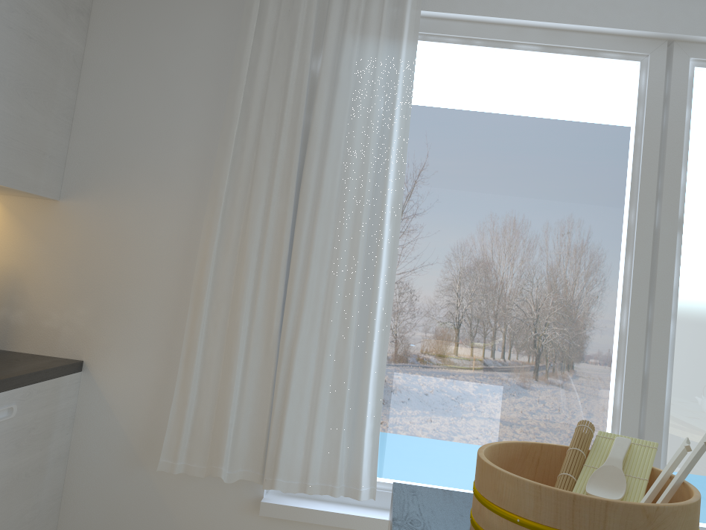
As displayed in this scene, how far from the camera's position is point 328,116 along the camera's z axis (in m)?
2.48

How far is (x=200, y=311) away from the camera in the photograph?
2.47m

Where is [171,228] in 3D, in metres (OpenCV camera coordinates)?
(-0.71, -0.14, 2.57)

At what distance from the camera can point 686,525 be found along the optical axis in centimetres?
105

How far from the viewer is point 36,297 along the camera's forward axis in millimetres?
2595

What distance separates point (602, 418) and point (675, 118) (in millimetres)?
1187

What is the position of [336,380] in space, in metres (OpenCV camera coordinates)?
(-0.06, 0.41, 2.40)

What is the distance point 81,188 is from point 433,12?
5.10ft

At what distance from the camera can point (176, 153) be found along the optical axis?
2580 millimetres

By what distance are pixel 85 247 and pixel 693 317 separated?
2.36 metres

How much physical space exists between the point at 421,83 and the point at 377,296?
890 millimetres

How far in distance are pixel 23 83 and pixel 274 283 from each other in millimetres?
1117

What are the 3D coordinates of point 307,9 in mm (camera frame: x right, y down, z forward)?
(-176, -995, 2509)

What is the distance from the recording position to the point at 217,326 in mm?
2473

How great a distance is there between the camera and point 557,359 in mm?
2547

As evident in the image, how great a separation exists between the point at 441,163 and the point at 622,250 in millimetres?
775

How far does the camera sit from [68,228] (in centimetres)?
260

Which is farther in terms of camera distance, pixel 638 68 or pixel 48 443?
pixel 638 68

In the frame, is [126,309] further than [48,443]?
Yes

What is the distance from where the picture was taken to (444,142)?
103 inches
